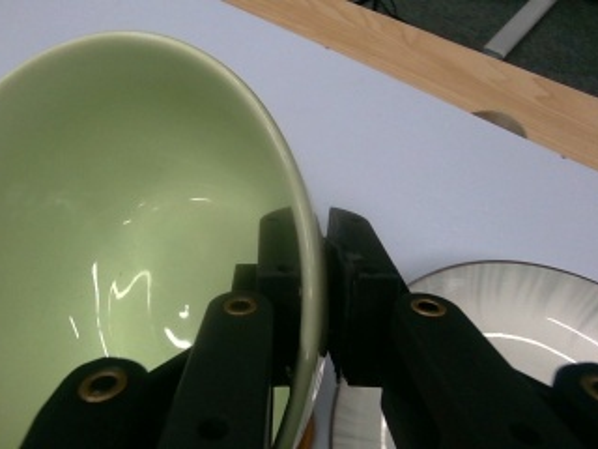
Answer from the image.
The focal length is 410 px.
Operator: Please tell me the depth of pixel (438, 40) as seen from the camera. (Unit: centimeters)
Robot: 38.8 centimeters
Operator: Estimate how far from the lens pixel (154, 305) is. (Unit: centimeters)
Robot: 16.7 centimeters
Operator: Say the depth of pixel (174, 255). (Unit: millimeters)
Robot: 169 millimeters
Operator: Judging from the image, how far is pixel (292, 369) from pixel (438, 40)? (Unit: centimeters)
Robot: 39.2 centimeters
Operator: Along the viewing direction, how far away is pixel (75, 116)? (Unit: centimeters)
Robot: 14.5 centimeters
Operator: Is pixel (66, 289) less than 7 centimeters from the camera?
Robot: no
